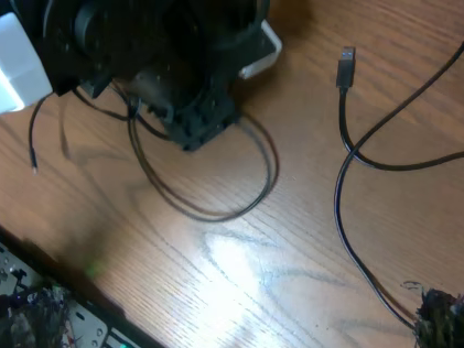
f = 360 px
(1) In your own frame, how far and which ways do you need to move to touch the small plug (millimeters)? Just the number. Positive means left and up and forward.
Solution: -116, +43, +320
